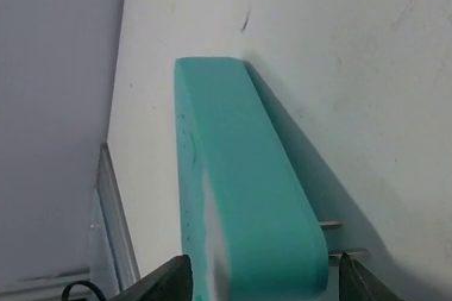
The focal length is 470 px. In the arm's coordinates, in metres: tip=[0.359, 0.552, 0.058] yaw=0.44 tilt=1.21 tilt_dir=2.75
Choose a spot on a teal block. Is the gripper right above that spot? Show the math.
Teal block: at (253, 242)
Spot straight below the gripper: (263, 265)
Gap right in the image ~ 0.011 m (measured parallel to the ground, though from here the point appears left of the landing spot)
Gap up in the image ~ 0.010 m
Image right, in the arm's axes = (cos(yaw), sin(yaw)) = (cos(0.44), sin(0.44)) = (0.905, 0.426)
Image up, in the arm's axes = (-sin(yaw), cos(yaw)) = (-0.426, 0.905)
Move = gap right * image right + gap up * image up = 0.011 * (0.905, 0.426) + 0.010 * (-0.426, 0.905) = (0.006, 0.014) m
Target = tip + move = (0.359, 0.552) + (0.006, 0.014) = (0.365, 0.566) m
Distance to move = sqrt(0.006**2 + 0.014**2) = 0.015 m
Lined up (within 0.02 m)? 0.015 < 0.02, so yes
